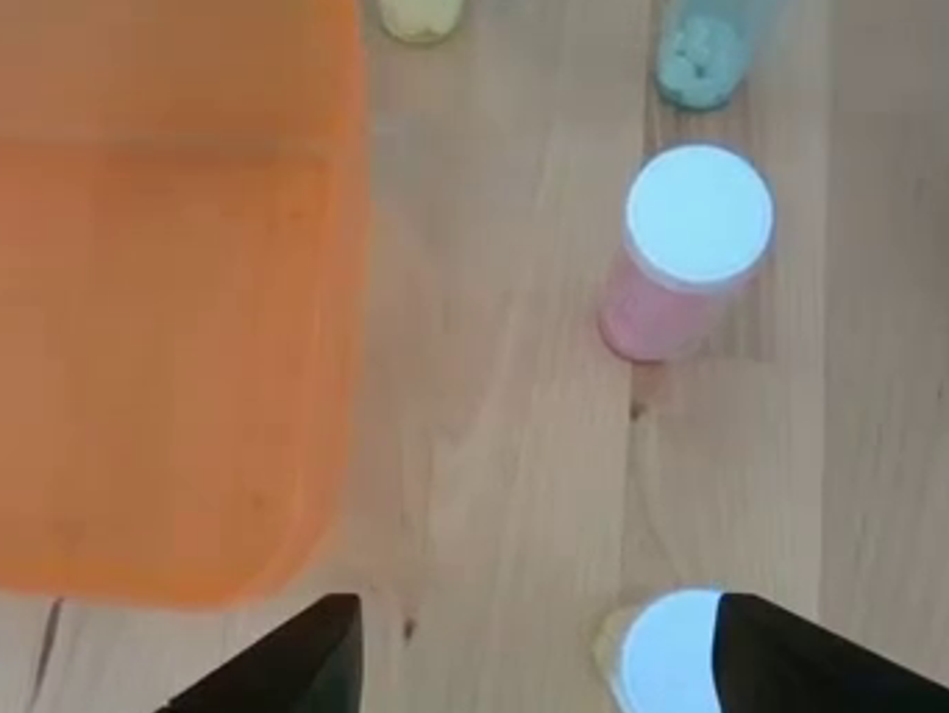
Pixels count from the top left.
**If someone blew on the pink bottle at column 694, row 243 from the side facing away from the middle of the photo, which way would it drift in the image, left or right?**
left

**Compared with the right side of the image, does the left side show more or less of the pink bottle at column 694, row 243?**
less

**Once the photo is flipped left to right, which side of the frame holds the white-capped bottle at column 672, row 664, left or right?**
left

